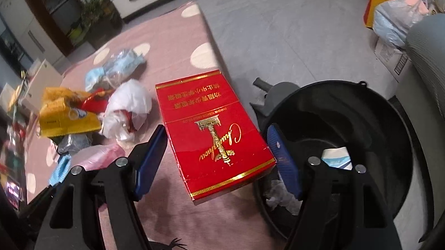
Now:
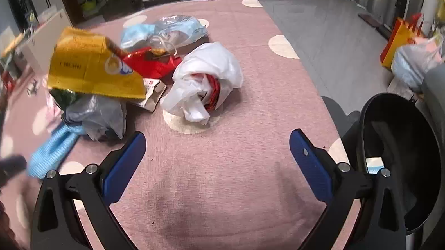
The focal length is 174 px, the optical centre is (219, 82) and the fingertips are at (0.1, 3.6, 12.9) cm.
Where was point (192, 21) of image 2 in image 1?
[125, 58]
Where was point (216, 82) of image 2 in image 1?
[127, 113]
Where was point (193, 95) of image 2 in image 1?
[117, 125]
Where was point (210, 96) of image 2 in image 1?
[127, 123]
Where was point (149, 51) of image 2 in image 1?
[96, 95]
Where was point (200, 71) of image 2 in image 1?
[115, 109]
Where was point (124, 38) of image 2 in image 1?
[85, 83]
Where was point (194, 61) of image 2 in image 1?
[112, 102]
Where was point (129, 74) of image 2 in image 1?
[85, 116]
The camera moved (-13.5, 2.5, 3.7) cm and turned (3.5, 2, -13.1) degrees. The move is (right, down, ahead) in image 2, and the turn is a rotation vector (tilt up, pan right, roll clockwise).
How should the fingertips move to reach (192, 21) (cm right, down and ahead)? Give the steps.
Same point in image 1: (125, 58)
Lens distortion: too large to triangulate
Depth ≈ 25.2 cm
Right of the camera ≈ -4.3 cm
Down from the camera ≈ -9.3 cm
Offset = (right, down, depth) − fingertips = (-4.3, -9.3, 25.2) − (0.1, 3.6, 12.9) = (-4.4, -12.9, 12.3) cm
Is that point where the fingertips would close? no
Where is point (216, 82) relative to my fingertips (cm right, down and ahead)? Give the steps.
Same point in image 1: (127, 113)
Lens distortion: too large to triangulate
Depth ≈ 16.4 cm
Right of the camera = (x − centre x) × depth ÷ focal length = (216 − 219) × 16.4 ÷ 174 = -0.3 cm
Down from the camera = (y − centre y) × depth ÷ focal length = (82 − 82) × 16.4 ÷ 174 = 0.0 cm
Offset = (right, down, depth) − fingertips = (-0.3, 0.0, 16.4) − (0.1, 3.6, 12.9) = (-0.4, -3.6, 3.5) cm
Is that point where the fingertips would close? no
